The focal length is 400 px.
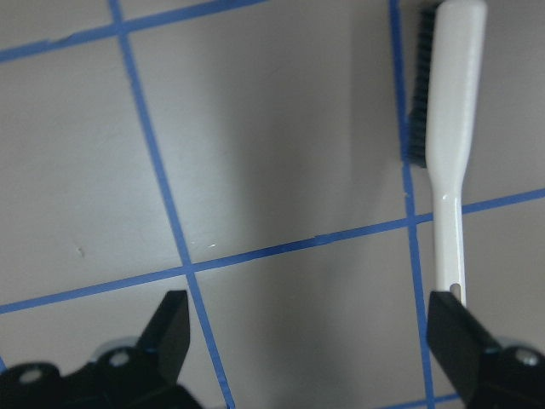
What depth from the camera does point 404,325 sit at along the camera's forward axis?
0.454 meters

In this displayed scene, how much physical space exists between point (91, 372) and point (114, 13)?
1.095 ft

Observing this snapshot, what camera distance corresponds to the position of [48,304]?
1.393 feet

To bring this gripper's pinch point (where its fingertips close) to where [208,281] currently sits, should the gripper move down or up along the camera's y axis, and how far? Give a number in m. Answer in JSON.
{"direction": "down", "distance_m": 0.045}

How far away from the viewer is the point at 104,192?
38.9 centimetres

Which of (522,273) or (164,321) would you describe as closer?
(164,321)

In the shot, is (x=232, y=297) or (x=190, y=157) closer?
(x=190, y=157)

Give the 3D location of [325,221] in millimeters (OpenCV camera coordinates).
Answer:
(48, 19, 411)

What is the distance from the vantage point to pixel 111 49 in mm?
350

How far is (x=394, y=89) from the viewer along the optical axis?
1.220ft

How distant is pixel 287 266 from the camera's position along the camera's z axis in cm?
42.4

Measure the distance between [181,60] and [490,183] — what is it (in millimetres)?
326

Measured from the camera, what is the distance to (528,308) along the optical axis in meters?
0.455

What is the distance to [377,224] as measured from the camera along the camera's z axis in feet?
1.359

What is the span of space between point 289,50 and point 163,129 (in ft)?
0.449

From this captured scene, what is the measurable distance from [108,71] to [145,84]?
1.31 inches

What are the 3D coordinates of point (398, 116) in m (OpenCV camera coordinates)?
(0.114, -0.083, 0.380)

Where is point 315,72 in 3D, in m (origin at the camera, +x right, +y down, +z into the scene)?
(0.033, -0.119, 0.364)

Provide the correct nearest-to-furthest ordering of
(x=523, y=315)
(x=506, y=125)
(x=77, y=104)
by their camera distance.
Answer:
(x=77, y=104) < (x=506, y=125) < (x=523, y=315)

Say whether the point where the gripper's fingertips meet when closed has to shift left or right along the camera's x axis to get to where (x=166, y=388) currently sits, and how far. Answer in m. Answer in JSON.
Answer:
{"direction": "left", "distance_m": 0.034}

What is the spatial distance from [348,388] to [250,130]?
0.328m

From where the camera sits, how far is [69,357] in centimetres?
44.6

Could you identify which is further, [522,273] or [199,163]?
[522,273]

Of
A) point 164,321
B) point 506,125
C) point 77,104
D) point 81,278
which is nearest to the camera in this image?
point 164,321

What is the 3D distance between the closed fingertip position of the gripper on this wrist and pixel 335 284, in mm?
283

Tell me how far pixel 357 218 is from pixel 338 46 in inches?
6.61

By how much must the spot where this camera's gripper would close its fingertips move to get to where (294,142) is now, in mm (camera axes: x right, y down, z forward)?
(3, -97, 224)
